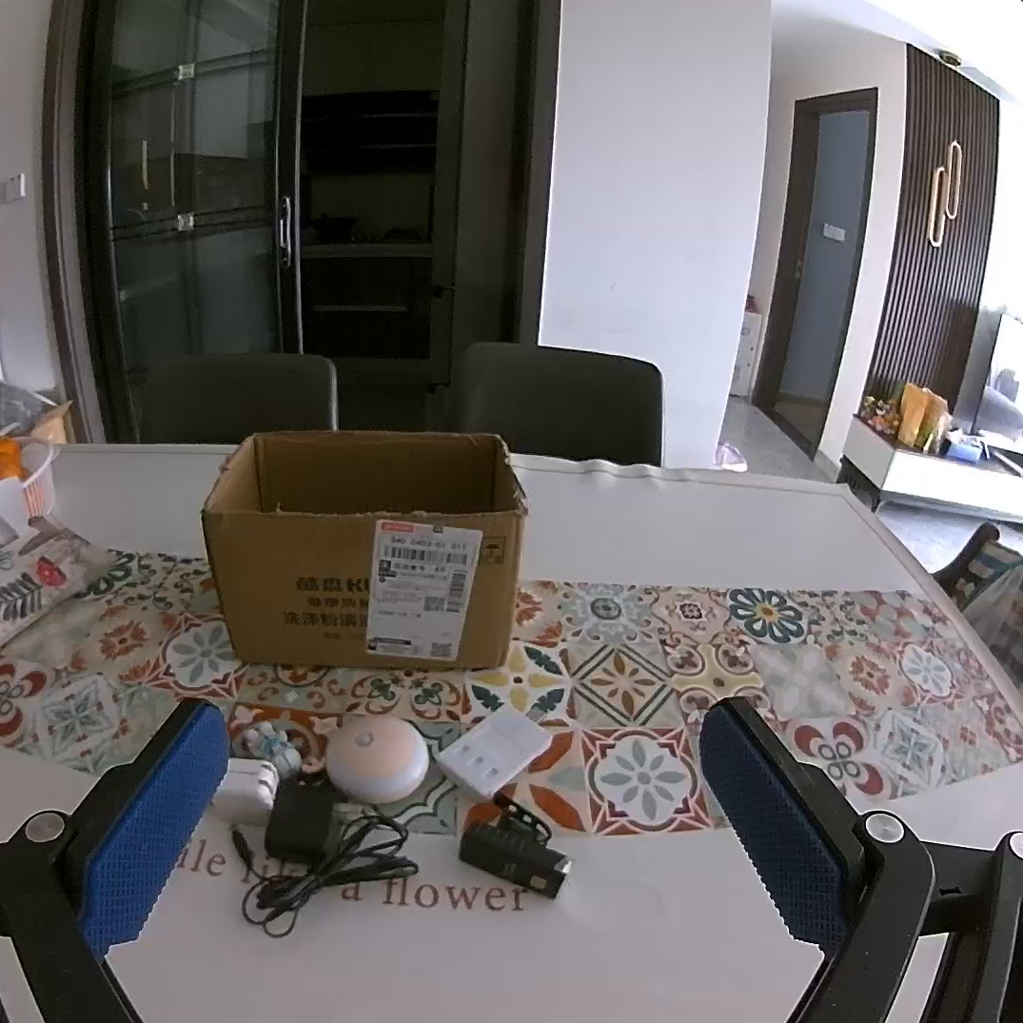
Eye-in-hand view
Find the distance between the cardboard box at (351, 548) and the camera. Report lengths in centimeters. Roughly 41.6 cm.
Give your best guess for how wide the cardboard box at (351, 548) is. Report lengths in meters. It measures about 0.232 m.
